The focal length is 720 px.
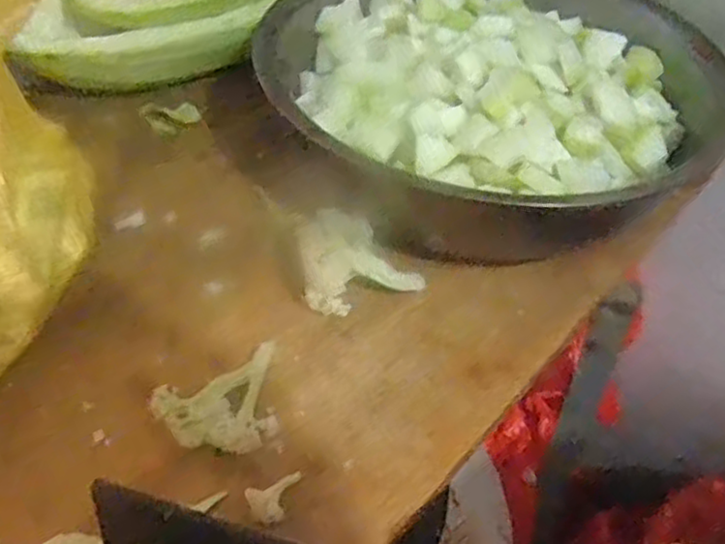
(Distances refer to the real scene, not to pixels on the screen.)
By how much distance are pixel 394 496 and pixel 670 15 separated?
52.3cm

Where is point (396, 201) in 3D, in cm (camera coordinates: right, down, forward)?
(2.6, -5.4, 55.5)

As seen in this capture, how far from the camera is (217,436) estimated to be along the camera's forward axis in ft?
1.433

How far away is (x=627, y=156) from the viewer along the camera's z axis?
0.563 m

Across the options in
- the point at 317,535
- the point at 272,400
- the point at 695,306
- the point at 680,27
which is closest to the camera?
the point at 317,535

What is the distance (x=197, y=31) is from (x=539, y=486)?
0.538m

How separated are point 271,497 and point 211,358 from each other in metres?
0.122

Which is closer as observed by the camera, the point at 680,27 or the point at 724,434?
the point at 680,27

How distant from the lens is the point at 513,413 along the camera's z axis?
700 millimetres

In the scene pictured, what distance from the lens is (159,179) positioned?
63.0 centimetres

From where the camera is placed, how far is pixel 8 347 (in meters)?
0.454

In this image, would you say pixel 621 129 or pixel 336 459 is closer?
pixel 336 459

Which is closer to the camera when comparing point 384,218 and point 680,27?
point 384,218

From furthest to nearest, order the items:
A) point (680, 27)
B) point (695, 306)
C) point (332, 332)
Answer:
point (695, 306) > point (680, 27) > point (332, 332)

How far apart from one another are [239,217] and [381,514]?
0.277 meters

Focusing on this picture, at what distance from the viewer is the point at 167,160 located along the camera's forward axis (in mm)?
654

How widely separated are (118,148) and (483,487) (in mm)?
436

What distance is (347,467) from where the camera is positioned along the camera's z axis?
44.5 centimetres

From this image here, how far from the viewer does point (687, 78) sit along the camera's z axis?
69.3cm

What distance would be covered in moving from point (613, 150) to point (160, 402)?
1.246 ft

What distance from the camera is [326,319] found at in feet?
1.738

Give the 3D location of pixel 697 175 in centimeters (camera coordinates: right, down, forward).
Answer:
(35.3, -10.2, 73.7)

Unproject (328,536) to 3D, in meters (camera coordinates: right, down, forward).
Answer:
(-0.019, 0.152, 0.418)
